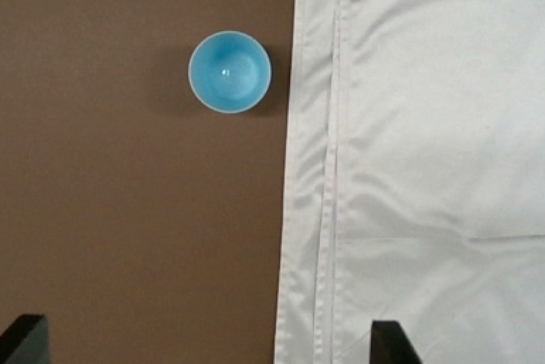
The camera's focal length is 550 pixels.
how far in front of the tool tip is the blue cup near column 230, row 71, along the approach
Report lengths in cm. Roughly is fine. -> approx. 44 centimeters
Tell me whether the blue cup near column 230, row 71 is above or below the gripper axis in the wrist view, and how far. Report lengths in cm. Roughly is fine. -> 10 centimeters up
